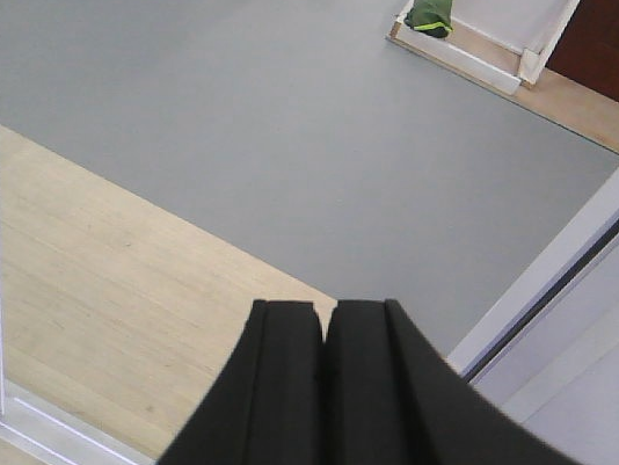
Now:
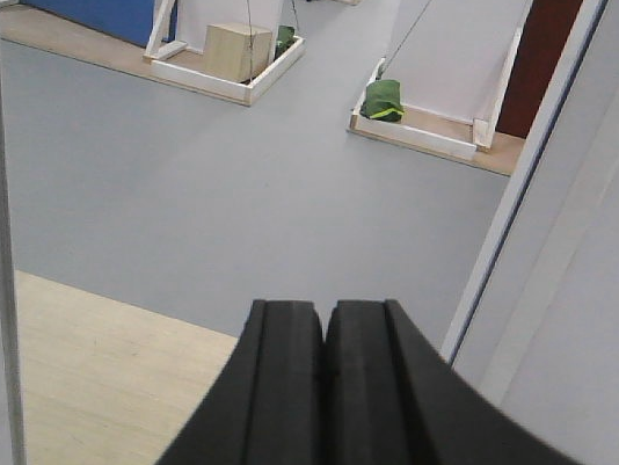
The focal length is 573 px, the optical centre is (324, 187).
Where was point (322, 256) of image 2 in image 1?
[336, 174]
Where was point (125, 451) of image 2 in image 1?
[105, 344]
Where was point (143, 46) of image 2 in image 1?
out of view
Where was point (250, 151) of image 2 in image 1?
[281, 43]
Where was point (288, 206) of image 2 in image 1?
[309, 113]
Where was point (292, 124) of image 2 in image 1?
[330, 21]
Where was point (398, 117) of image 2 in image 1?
[444, 34]
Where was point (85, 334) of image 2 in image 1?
[80, 215]
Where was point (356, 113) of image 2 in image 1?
[400, 20]
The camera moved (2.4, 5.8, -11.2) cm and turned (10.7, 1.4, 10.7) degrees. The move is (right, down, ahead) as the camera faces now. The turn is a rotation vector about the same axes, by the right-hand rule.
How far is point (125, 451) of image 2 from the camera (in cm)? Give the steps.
Match in image 1: (105, 344)
Lens distortion: small
With the camera's turn undone = (105, 344) rotated by (-10.7, -1.4, -10.7) degrees = (117, 513)
Disparity in y = 513 - 451 = 62 px
Pixels from centre = 513 - 187 = 326 px
Depth = (focal length * move down - pixels from centre * move ahead) / disparity = (573 * 5.8 - 326 * (-11.2)) / 62 = (3323.4 - (-3651.2)) / 62 = 6974.6 / 62 = 112.5 cm
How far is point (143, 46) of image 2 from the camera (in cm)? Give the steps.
Match in image 1: out of view, so can't triangulate
Depth by eye ~ 313.2 cm
